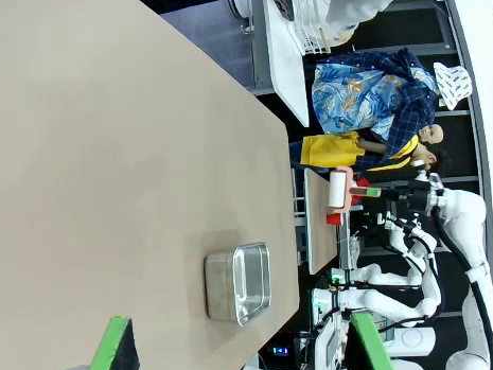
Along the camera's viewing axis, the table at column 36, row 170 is one foot out.
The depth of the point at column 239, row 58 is ten feet.
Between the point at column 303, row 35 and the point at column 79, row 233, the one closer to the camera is the point at column 79, row 233.
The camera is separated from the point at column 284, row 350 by eight feet.
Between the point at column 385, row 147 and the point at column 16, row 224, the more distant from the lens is the point at column 385, row 147.
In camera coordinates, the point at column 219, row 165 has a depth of two feet.
